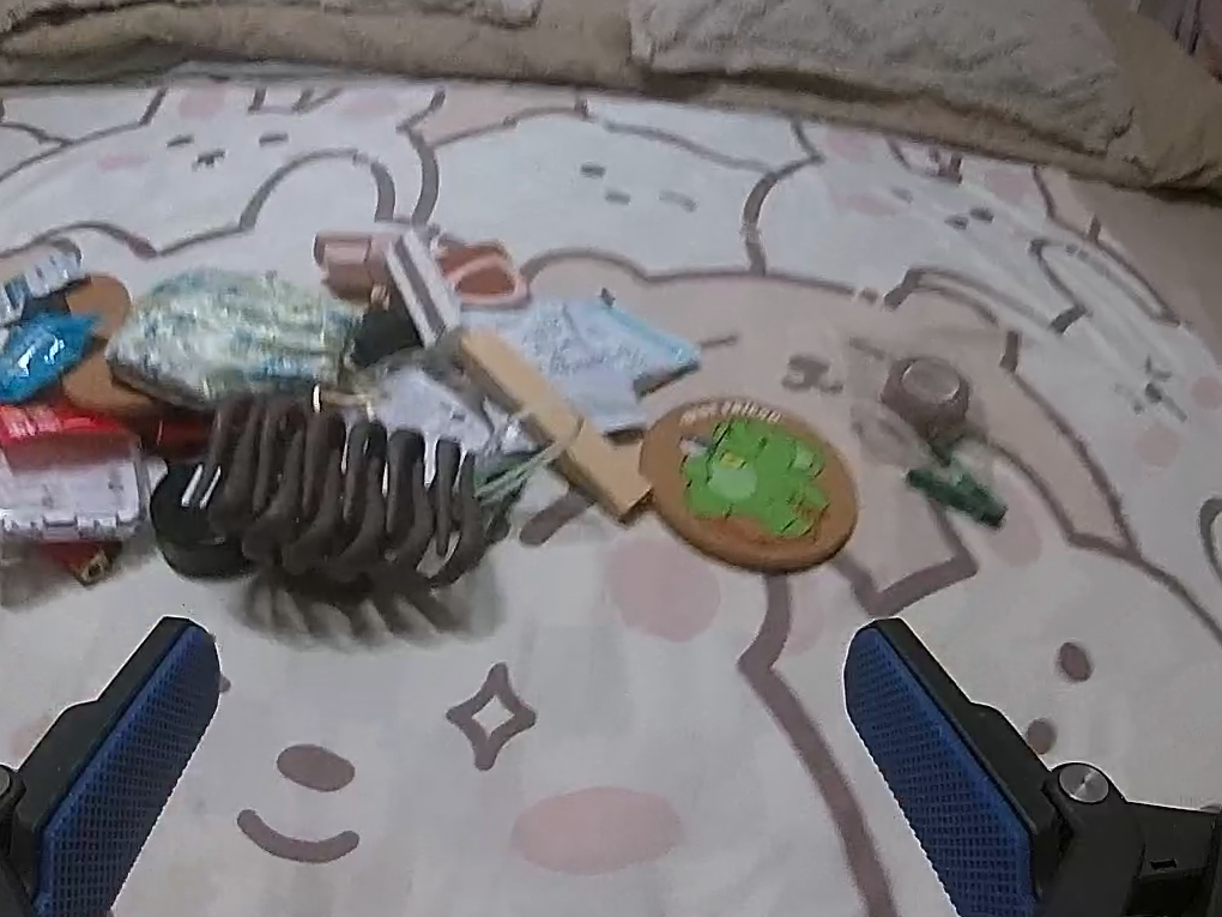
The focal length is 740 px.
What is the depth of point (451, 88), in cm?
66.2
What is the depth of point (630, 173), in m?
0.53
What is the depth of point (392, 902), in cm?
16.9
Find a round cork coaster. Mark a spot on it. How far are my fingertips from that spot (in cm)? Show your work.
Where the fingertips would meet: pixel (543, 618), depth ≈ 12.9 cm
Round cork coaster: pixel (745, 483), depth ≈ 29.9 cm
Ahead = object depth - fingertip depth = 29.9 - 12.9 = 17.0 cm
Right of the fingertips ≈ 8.6 cm
Down from the fingertips ≈ -0.8 cm
Total distance = √(ahead² + right² + down²) = √(17.0² + 8.6² + (-0.8)²) = 19.1 cm
